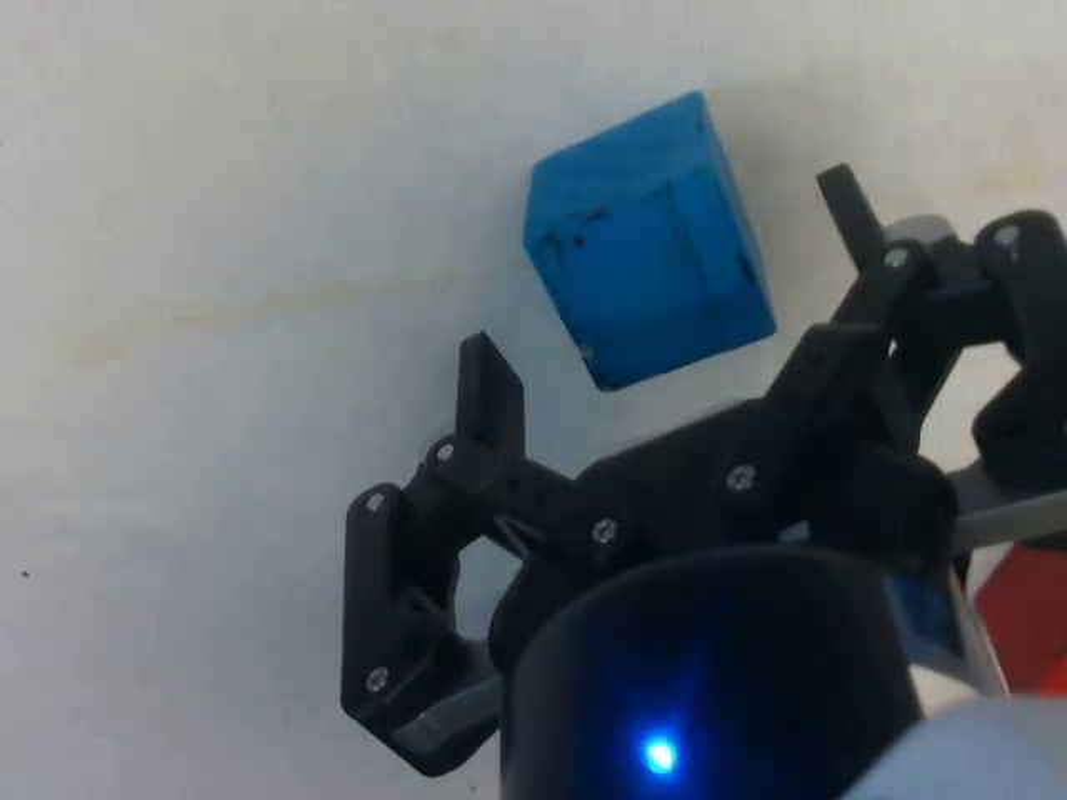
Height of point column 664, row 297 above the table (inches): 2.1
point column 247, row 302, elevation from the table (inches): 0.0
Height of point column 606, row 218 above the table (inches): 2.0
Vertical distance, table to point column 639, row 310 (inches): 2.1
